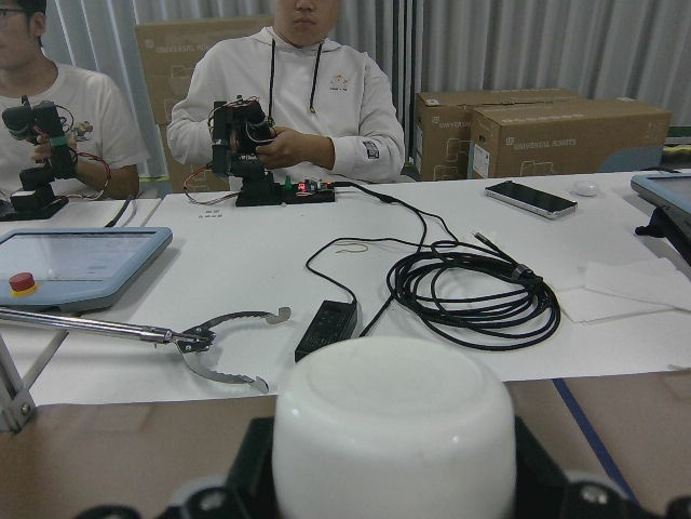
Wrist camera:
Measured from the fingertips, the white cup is 6.0 cm away.
